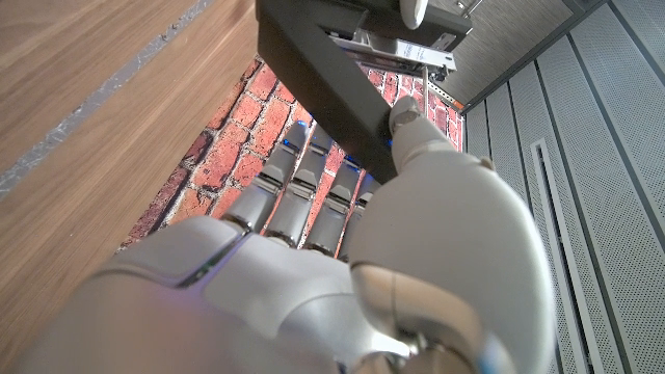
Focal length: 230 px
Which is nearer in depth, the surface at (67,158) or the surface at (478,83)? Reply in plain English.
The surface at (67,158) is nearer.
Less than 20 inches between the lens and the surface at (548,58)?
no
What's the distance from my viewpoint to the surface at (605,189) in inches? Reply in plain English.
Around 40.8 inches.
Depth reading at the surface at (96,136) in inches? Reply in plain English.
That's 10.6 inches.
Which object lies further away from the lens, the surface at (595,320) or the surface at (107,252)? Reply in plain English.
The surface at (595,320) is the more distant one.
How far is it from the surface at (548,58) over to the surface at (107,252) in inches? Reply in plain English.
Approximately 92.1 inches.
